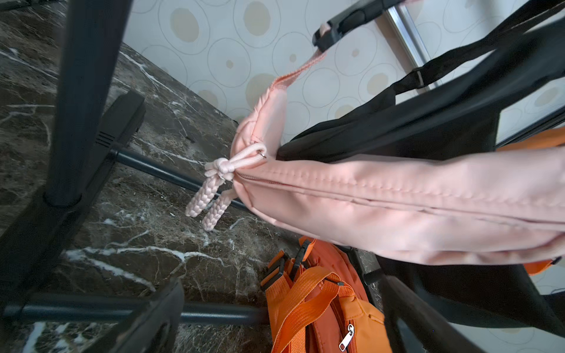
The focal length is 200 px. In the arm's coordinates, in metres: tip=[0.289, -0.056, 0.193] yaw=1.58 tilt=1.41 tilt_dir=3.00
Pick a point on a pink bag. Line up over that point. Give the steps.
Pink bag: at (475, 209)
Where the gripper would land: below the picture
Error right in the picture ≈ 0.060 m
Error up in the picture ≈ 0.027 m
Picture right, in the arm's axes = (cos(yaw), sin(yaw)) = (cos(1.58), sin(1.58)) = (-0.009, 1.000)
Picture up, in the arm's axes = (-sin(yaw), cos(yaw)) = (-1.000, -0.009)
Move = error right × picture right + error up × picture up = 0.060 × (-0.009, 1.000) + 0.027 × (-1.000, -0.009) = (-0.028, 0.060) m
Target = tip + move = (0.289, -0.056) + (-0.028, 0.060) = (0.261, 0.004) m
Distance to move = √((-0.028)² + 0.060²) = 0.066 m
Lined up before the move (within 0.02 m)? 0.066 ≥ 0.02, so no
